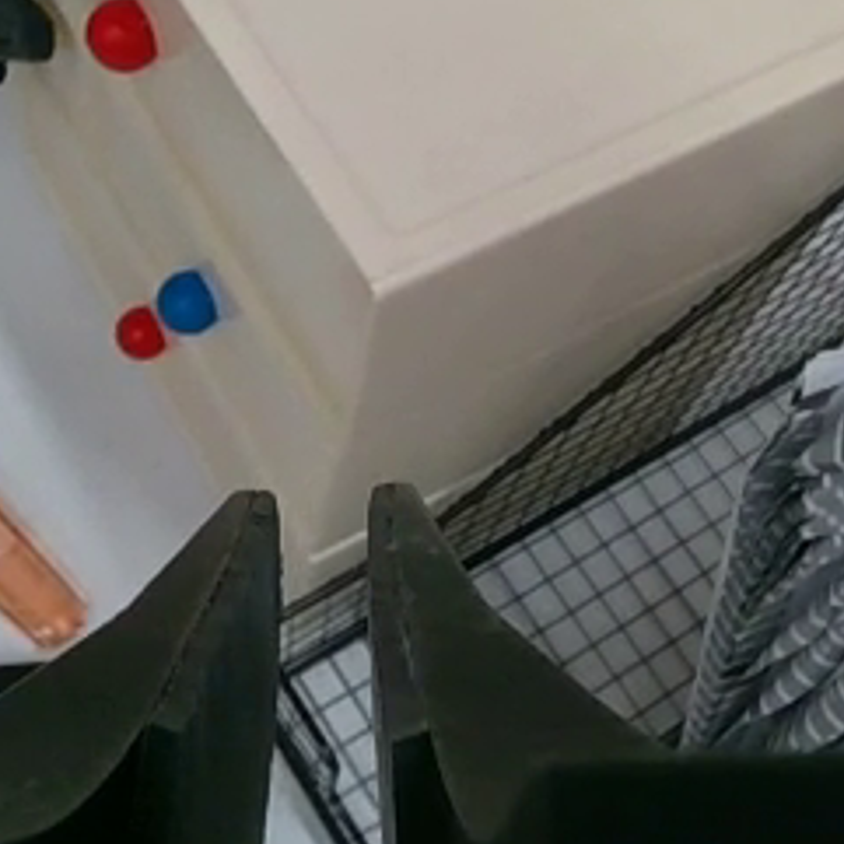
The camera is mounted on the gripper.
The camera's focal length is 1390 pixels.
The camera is 18.6in above the table.
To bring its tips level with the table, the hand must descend 13.1in.
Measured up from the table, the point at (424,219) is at 9.4in.
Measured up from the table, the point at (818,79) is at 9.5in.
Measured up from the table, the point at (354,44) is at 9.4in.
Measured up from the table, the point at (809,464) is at 8.8in.
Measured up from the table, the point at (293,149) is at 9.4in.
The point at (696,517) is 0.0in above the table.
